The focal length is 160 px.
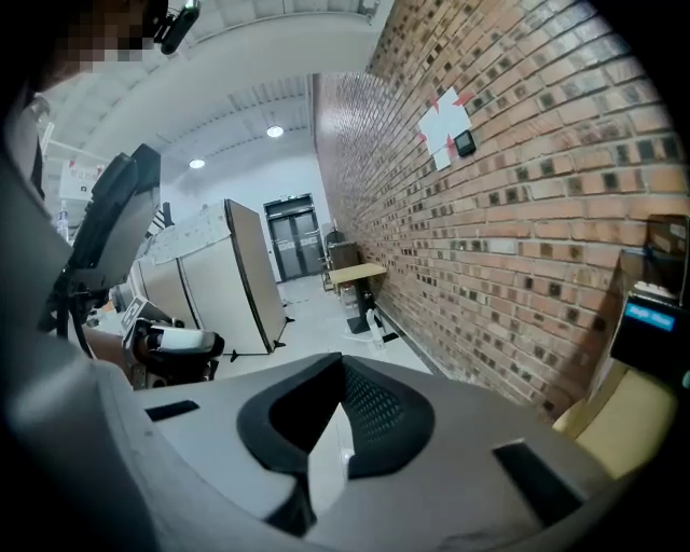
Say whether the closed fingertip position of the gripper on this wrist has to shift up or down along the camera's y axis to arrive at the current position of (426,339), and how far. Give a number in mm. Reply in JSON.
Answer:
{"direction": "down", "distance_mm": 461}

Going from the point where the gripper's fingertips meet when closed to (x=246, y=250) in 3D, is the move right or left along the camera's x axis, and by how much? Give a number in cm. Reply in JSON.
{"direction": "left", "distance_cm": 105.0}

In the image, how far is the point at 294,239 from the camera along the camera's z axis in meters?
6.053

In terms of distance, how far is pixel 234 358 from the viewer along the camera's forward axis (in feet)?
5.591

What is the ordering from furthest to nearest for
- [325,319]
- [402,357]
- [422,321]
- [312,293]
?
[312,293] → [325,319] → [402,357] → [422,321]

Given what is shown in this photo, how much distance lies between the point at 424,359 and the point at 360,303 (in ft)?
3.378

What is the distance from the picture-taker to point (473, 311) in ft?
2.137

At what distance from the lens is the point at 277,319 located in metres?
2.193

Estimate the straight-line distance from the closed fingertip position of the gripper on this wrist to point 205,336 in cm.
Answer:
15.7

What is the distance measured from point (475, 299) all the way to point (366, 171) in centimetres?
158.1

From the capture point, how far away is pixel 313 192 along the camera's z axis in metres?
5.709

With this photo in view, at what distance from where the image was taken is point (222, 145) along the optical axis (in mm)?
4285

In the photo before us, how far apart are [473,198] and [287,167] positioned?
6.602 m

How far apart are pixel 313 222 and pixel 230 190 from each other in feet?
11.440

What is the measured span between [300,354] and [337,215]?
3359 mm

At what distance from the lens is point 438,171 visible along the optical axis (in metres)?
0.662

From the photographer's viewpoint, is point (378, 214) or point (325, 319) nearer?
point (378, 214)

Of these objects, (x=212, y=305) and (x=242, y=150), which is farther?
(x=242, y=150)

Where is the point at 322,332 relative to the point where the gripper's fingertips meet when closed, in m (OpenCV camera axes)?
(-0.219, 0.728, 1.979)

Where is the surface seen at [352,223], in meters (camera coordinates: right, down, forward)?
(0.215, -0.894, 2.819)

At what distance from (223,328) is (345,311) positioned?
1644 millimetres

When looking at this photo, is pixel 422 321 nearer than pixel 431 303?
No

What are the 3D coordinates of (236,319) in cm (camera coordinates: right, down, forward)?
(-118.0, 52.4, 164.7)

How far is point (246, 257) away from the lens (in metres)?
1.671

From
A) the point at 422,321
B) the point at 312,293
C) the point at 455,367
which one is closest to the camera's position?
the point at 455,367

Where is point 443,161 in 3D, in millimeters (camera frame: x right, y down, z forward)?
(489, -533, 601)

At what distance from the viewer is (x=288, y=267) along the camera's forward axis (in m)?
6.208
